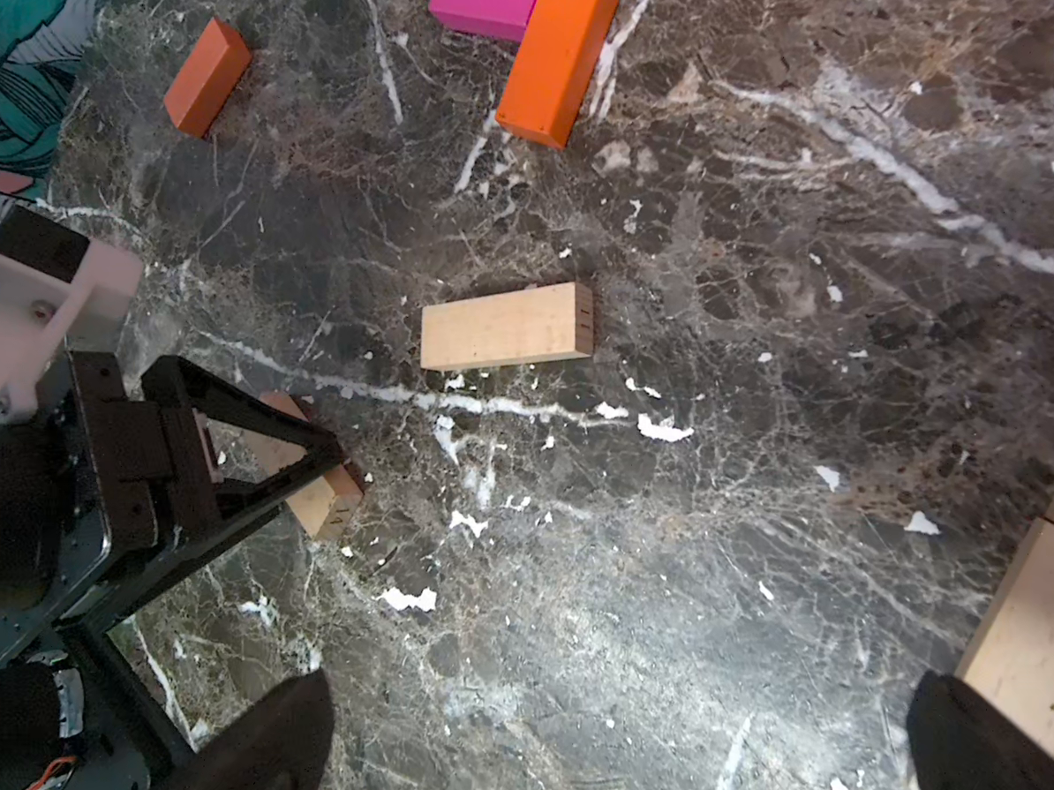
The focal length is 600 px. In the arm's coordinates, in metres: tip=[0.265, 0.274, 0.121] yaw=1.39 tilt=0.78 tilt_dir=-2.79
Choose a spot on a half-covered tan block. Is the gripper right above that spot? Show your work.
Half-covered tan block: pixel (327, 511)
Going straight down, the gripper lands at: (769, 596)
Error right in the image ≈ -0.191 m
Error up in the image ≈ 0.022 m
Image right, in the arm's axes = (cos(yaw), sin(yaw)) = (cos(1.39), sin(1.39)) = (0.180, 0.984)
Image up, in the arm's axes = (-sin(yaw), cos(yaw)) = (-0.984, 0.180)
Move = error right * image right + error up * image up = -0.191 * (0.180, 0.984) + 0.022 * (-0.984, 0.180) = (-0.056, -0.184) m
New position = tip + move = (0.265, 0.274) + (-0.056, -0.184) = (0.209, 0.090) m
Distance to move = sqrt((-0.056)^2 + (-0.184)^2) = 0.192 m
Lined up (within 0.02 m)? 0.192 >= 0.02, so no
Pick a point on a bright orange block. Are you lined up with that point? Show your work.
Bright orange block: pixel (558, 54)
Going straight down, the gripper lands at: (769, 596)
Error right in the image ≈ -0.069 m
Error up in the image ≈ 0.189 m
Image right, in the arm's axes = (cos(yaw), sin(yaw)) = (cos(1.39), sin(1.39)) = (0.180, 0.984)
Image up, in the arm's axes = (-sin(yaw), cos(yaw)) = (-0.984, 0.180)
Move = error right * image right + error up * image up = -0.069 * (0.180, 0.984) + 0.189 * (-0.984, 0.180) = (-0.198, -0.034) m
New position = tip + move = (0.265, 0.274) + (-0.198, -0.034) = (0.067, 0.240) m
Distance to move = sqrt((-0.198)^2 + (-0.034)^2) = 0.201 m
Lined up (within 0.02 m)? 0.201 >= 0.02, so no
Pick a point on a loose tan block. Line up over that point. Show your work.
Loose tan block: pixel (507, 327)
Going straight down, the gripper lands at: (769, 596)
Error right in the image ≈ -0.093 m
Error up in the image ≈ 0.089 m
Image right, in the arm's axes = (cos(yaw), sin(yaw)) = (cos(1.39), sin(1.39)) = (0.180, 0.984)
Image up, in the arm's axes = (-sin(yaw), cos(yaw)) = (-0.984, 0.180)
Move = error right * image right + error up * image up = -0.093 * (0.180, 0.984) + 0.089 * (-0.984, 0.180) = (-0.104, -0.075) m
New position = tip + move = (0.265, 0.274) + (-0.104, -0.075) = (0.161, 0.199) m
Distance to move = sqrt((-0.104)^2 + (-0.075)^2) = 0.128 m
Already lined up (within 0.02 m)? 0.128 >= 0.02, so no
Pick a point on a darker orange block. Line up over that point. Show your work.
Darker orange block: pixel (206, 78)
Going straight down, the gripper lands at: (769, 596)
Error right in the image ≈ -0.313 m
Error up in the image ≈ 0.253 m
Image right, in the arm's axes = (cos(yaw), sin(yaw)) = (cos(1.39), sin(1.39)) = (0.180, 0.984)
Image up, in the arm's axes = (-sin(yaw), cos(yaw)) = (-0.984, 0.180)
Move = error right * image right + error up * image up = -0.313 * (0.180, 0.984) + 0.253 * (-0.984, 0.180) = (-0.305, -0.262) m
New position = tip + move = (0.265, 0.274) + (-0.305, -0.262) = (-0.040, 0.012) m
Distance to move = sqrt((-0.305)^2 + (-0.262)^2) = 0.402 m
Already lined up (within 0.02 m)? 0.402 >= 0.02, so no
